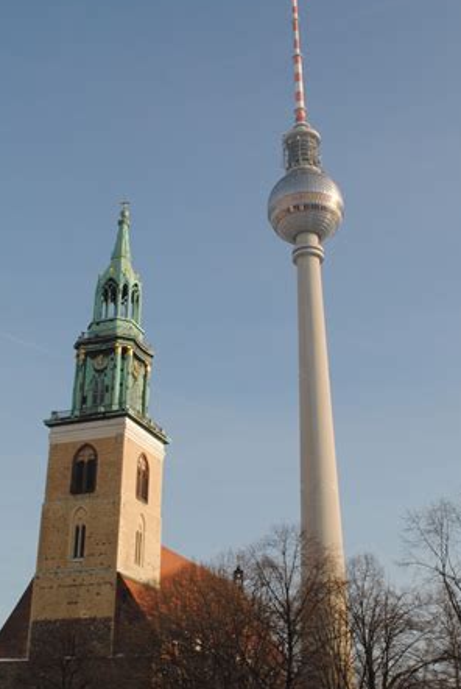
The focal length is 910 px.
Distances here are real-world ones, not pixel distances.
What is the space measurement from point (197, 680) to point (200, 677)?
0.31 m

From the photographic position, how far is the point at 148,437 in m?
65.7

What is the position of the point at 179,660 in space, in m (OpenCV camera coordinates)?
(-2.58, 16.03, 46.85)

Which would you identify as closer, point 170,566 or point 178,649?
point 178,649

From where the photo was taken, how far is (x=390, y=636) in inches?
1752

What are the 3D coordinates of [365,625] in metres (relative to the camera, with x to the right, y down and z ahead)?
(6.77, 14.13, 46.27)

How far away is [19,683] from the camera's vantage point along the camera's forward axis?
5720 cm

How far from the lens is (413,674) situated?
1699 inches

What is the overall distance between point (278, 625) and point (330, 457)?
38665 millimetres

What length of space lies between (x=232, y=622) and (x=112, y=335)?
27.5 meters

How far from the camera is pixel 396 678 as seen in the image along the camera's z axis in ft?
142

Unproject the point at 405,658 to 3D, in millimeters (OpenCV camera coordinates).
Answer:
(8403, 15064, 44247)

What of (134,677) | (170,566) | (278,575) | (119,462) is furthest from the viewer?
(170,566)

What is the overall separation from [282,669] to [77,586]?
22.1 meters

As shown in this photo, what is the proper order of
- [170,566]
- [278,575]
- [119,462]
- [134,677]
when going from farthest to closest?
[170,566], [119,462], [134,677], [278,575]

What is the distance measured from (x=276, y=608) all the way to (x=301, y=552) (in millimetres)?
4994

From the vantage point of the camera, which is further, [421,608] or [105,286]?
[105,286]

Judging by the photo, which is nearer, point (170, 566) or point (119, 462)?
point (119, 462)

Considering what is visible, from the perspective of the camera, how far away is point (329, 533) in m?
76.9

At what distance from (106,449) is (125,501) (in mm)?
3821

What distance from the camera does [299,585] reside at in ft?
144

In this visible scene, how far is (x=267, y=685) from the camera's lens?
135ft

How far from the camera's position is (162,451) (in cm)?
6761
